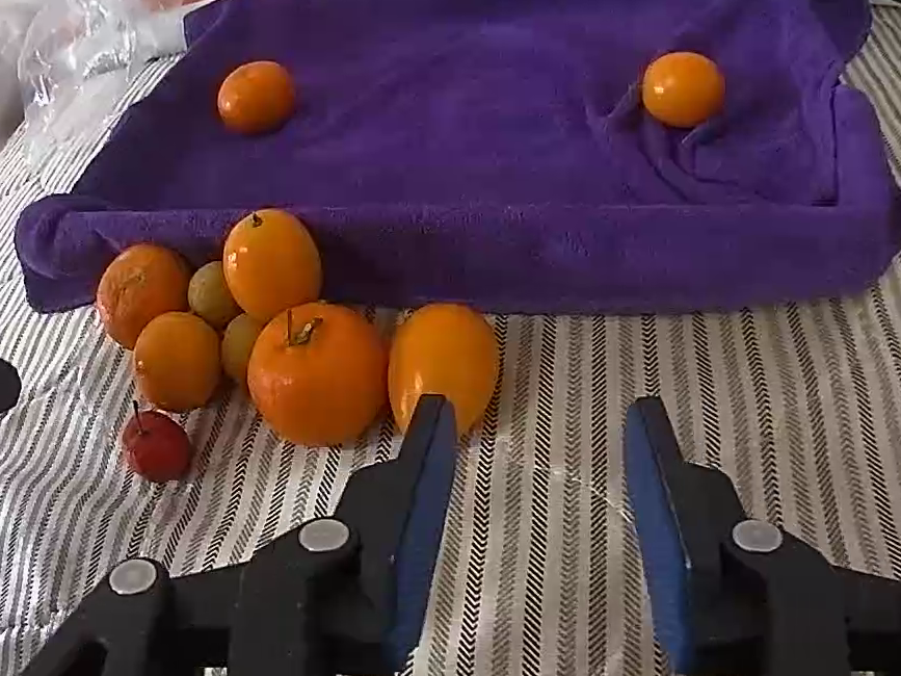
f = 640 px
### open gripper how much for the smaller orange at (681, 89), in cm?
About 3.5 centimetres.

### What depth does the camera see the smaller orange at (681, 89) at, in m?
Somewhere near 0.242 metres.

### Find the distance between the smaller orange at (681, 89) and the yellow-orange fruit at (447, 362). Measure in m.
Approximately 0.143 metres.

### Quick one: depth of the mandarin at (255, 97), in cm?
It's roughly 28.4 centimetres from the lens.

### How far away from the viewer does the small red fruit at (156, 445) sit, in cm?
Somewhere near 17.0 centimetres.

